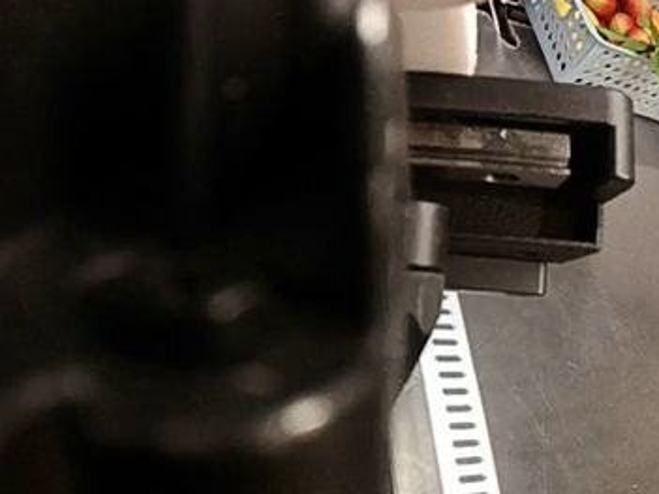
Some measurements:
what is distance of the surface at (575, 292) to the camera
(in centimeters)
46.5 centimeters
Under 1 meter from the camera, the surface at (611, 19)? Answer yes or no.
Yes
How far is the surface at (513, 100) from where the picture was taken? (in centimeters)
8.5 centimeters
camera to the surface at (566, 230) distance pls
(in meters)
0.101 meters
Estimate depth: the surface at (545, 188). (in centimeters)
9.6 centimeters
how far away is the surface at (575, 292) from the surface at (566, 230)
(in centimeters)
39.5 centimeters
